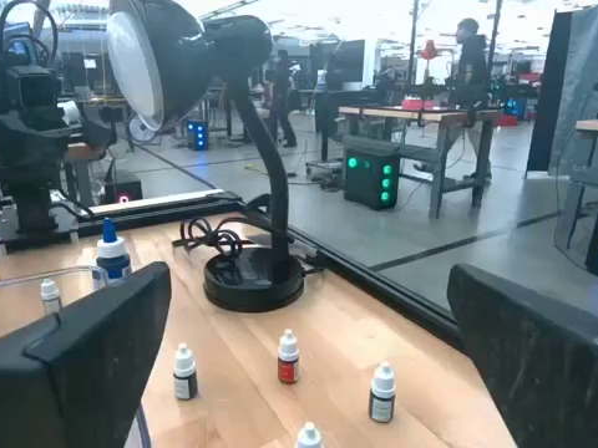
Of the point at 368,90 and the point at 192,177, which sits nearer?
the point at 368,90

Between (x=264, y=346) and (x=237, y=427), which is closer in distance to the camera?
(x=237, y=427)

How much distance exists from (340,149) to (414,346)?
467.1 cm

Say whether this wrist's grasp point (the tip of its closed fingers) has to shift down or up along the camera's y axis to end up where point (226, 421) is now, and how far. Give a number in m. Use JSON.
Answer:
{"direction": "down", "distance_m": 0.135}

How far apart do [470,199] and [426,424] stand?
3.97 meters

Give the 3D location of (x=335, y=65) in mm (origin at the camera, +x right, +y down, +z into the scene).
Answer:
(374, -1660, 4244)

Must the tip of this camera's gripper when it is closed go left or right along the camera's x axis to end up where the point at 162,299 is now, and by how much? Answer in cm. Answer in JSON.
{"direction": "left", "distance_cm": 3.9}

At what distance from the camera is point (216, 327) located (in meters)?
0.43

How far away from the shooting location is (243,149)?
5757 mm

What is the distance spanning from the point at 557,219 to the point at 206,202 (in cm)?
346.0

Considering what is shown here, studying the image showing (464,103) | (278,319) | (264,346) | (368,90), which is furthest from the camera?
(368,90)

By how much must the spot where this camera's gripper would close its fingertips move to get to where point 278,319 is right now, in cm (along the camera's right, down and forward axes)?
(-2.6, 8.8, 34.2)

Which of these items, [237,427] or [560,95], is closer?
[237,427]

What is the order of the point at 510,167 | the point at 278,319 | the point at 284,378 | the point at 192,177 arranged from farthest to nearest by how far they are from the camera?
the point at 510,167 → the point at 192,177 → the point at 278,319 → the point at 284,378

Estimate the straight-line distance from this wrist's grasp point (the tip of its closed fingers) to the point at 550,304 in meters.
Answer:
0.06

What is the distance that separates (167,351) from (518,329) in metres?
0.37

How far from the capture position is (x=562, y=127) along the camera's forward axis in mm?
4039

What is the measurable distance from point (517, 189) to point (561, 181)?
0.55m

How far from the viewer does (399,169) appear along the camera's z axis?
3.58 meters

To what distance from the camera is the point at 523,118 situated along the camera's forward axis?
509.3 centimetres

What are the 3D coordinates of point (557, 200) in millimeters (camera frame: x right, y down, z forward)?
(2385, -214, 3902)

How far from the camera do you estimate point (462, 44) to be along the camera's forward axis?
11.229ft

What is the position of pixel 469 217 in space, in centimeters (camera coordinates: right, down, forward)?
(141.4, -5.8, 348.3)

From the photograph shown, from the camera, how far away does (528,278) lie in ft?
7.97

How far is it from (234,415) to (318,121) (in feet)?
14.97

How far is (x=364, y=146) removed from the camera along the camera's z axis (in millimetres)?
3669

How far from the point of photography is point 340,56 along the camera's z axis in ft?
13.86
